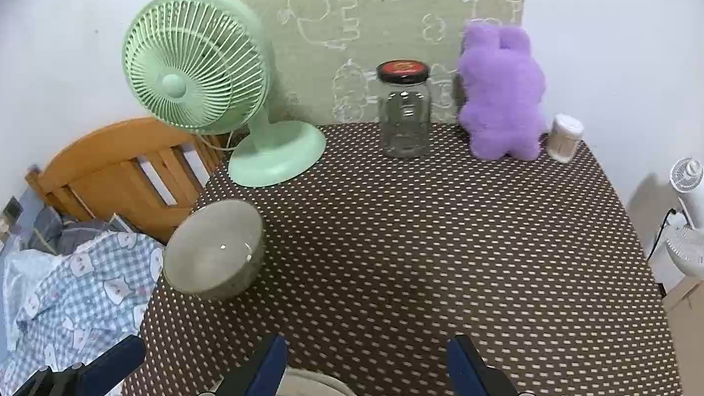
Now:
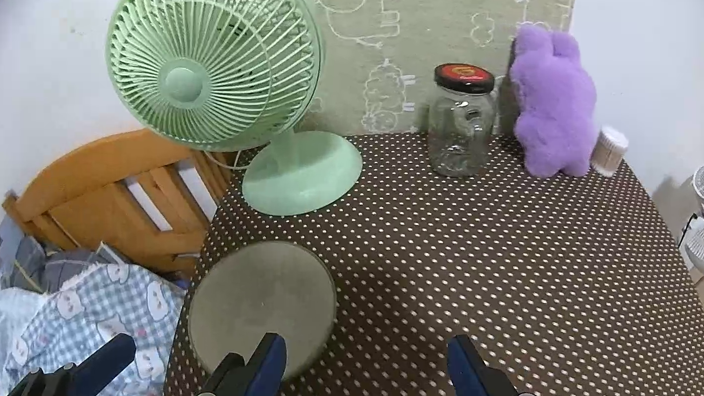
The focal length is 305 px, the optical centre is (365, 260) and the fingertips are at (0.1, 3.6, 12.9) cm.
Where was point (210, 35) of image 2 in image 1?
[189, 53]
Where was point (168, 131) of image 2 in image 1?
[166, 118]
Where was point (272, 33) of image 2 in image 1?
[230, 50]
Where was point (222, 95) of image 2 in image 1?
[200, 93]
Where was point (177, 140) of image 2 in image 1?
[173, 125]
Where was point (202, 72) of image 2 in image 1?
[185, 77]
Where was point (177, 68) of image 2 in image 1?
[169, 74]
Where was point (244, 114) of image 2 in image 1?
[216, 106]
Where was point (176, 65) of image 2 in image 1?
[168, 72]
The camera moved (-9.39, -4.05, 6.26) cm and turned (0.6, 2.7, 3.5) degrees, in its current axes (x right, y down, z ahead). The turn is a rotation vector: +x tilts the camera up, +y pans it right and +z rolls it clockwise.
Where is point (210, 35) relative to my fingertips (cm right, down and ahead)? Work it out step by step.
Same point in image 1: (189, 53)
Lens distortion: too large to triangulate
Depth ≈ 15.0 cm
Right of the camera ≈ -10.9 cm
Down from the camera ≈ -15.8 cm
From the fingertips = (right, down, depth) - fingertips = (-10.9, -15.8, 15.0) - (0.1, 3.6, 12.9) = (-11.0, -19.4, 2.1) cm
Between the fingers? no
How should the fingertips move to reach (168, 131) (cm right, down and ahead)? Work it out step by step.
Same point in image 1: (166, 118)
Lens distortion: too large to triangulate
Depth ≈ 22.9 cm
Right of the camera ≈ -18.9 cm
Down from the camera ≈ -12.4 cm
From the fingertips = (right, down, depth) - fingertips = (-18.9, -12.4, 22.9) - (0.1, 3.6, 12.9) = (-19.0, -16.0, 10.0) cm
Between the fingers? no
